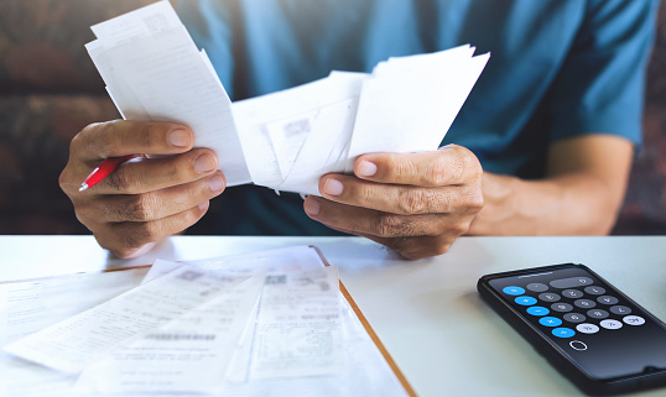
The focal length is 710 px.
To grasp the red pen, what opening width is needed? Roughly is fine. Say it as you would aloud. One centimetre.
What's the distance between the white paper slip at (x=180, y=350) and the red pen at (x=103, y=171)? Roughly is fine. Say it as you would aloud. Sixteen centimetres.
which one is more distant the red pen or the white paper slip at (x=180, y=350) The red pen.
